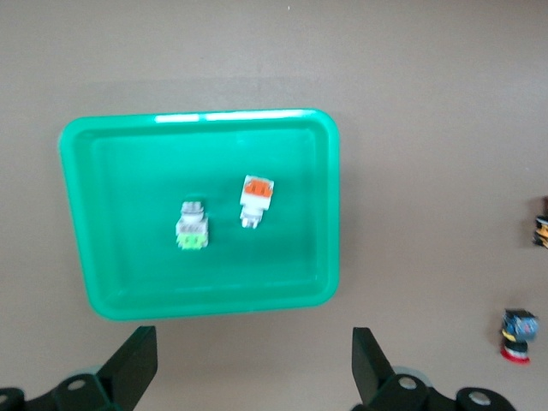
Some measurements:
the tray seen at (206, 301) left/right from fingers: Left: 0.086 m
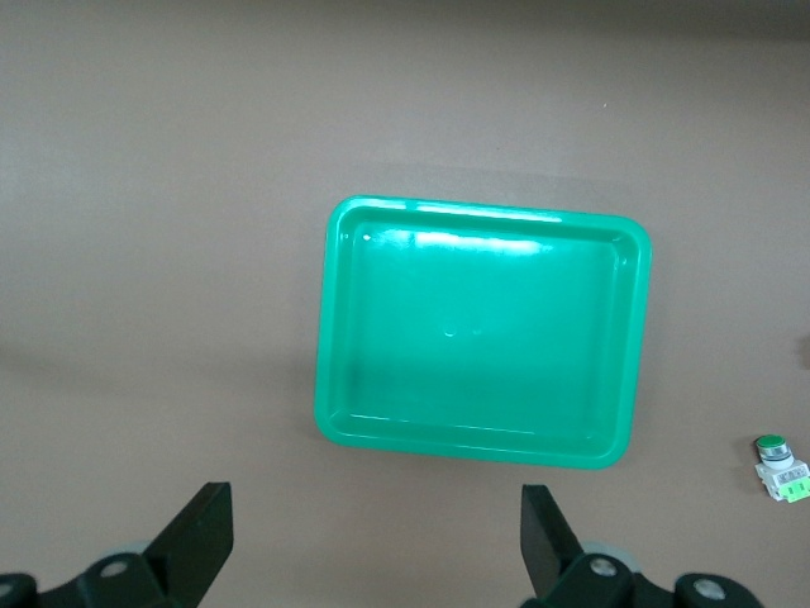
the green tray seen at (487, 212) left/right from fingers: Right: 0.090 m
